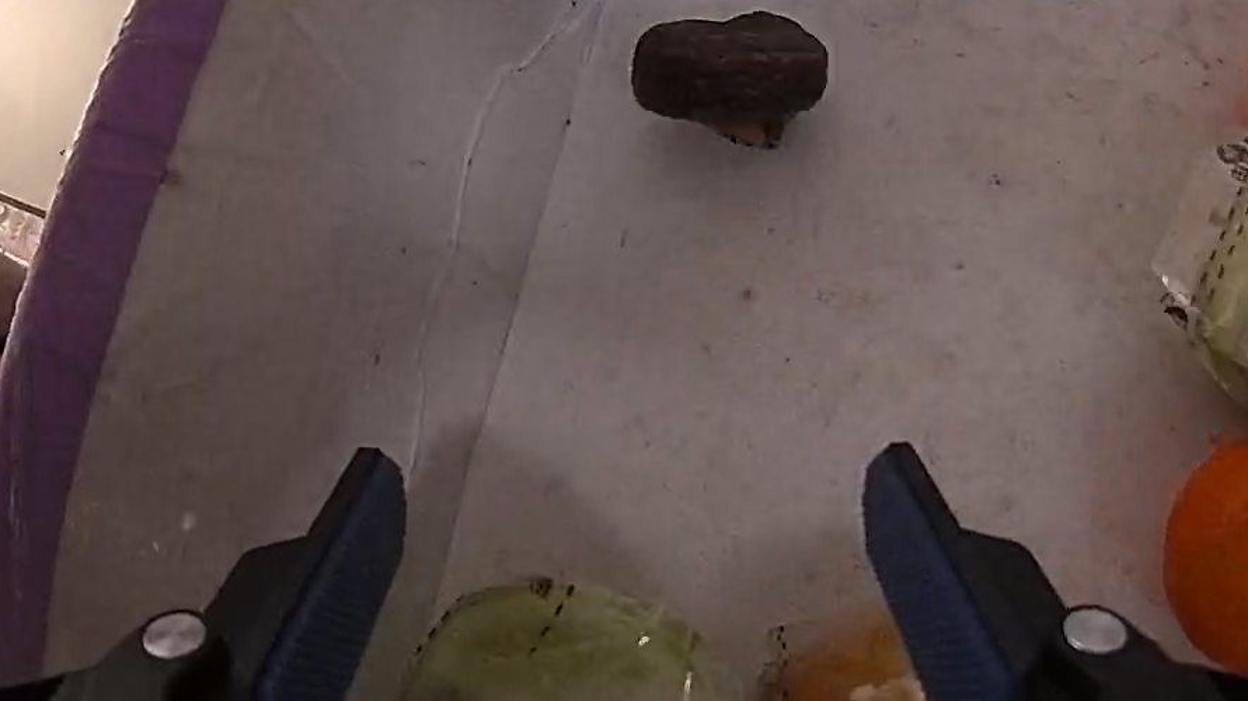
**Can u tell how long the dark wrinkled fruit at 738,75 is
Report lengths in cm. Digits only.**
4.1

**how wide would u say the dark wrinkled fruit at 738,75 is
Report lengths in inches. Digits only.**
1.0

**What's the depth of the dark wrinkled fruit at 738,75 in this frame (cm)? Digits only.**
17.7

